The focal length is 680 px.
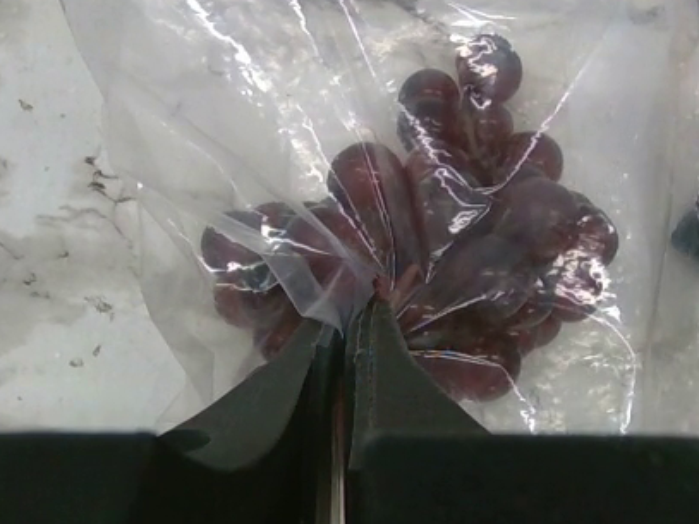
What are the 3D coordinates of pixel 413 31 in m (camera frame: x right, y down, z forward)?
(0.024, -0.086, 0.247)

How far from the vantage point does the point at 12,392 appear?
0.750 ft

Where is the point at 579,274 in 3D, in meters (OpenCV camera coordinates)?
(0.063, 0.003, 0.183)

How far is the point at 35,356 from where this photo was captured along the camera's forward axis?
23.0 centimetres

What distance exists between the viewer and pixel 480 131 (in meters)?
0.202

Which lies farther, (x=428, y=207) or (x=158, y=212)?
(x=158, y=212)

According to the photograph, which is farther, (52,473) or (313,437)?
(313,437)

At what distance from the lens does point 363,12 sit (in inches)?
9.80

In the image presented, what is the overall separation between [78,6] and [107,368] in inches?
5.28

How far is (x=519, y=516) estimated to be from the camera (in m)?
0.031

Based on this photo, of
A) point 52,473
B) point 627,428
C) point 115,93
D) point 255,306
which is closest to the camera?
point 52,473

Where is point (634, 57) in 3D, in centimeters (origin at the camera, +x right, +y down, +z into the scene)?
(10.6, -7.6, 24.2)

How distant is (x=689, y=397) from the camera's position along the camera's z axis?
220 millimetres

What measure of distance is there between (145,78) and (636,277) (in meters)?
0.189

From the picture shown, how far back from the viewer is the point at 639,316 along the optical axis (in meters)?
0.225

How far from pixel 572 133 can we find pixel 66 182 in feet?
0.595

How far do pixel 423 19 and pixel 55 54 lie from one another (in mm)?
137

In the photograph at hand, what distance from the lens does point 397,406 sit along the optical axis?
0.087 m

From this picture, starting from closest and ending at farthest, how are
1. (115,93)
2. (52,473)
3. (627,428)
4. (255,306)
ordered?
(52,473)
(255,306)
(627,428)
(115,93)

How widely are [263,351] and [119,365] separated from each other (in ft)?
0.249

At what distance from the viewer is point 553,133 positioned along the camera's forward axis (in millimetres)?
237

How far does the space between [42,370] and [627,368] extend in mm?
196
